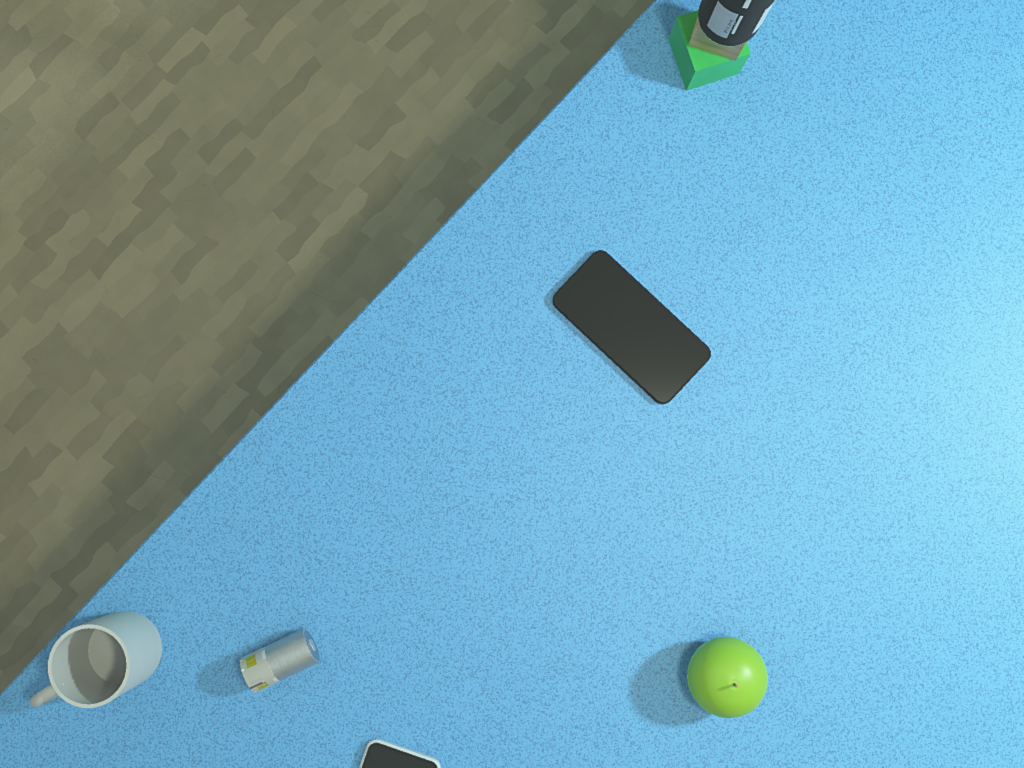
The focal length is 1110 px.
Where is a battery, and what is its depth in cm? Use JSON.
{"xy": [279, 660], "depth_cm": 95.6}
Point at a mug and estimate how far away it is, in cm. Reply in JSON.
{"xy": [101, 660], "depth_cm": 98.5}
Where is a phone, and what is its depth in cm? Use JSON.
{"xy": [631, 327], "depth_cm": 100.0}
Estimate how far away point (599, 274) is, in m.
1.004
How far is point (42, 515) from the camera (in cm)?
164.9
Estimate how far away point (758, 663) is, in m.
0.937
